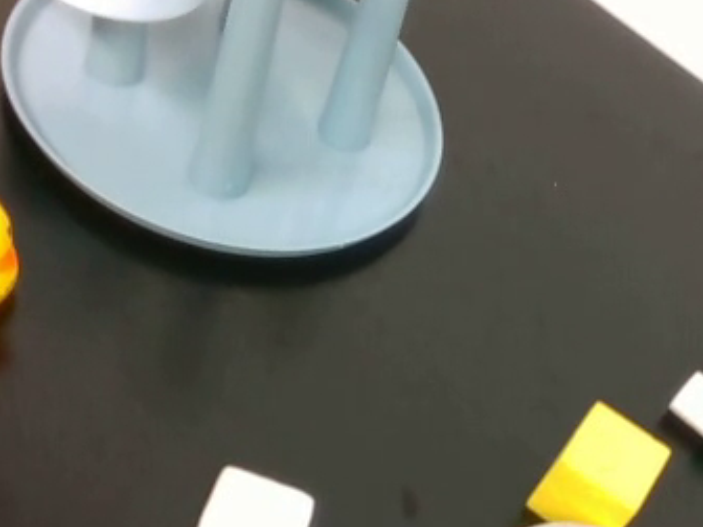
the yellow cube physical width: 4cm
range to the yellow cube: 48cm
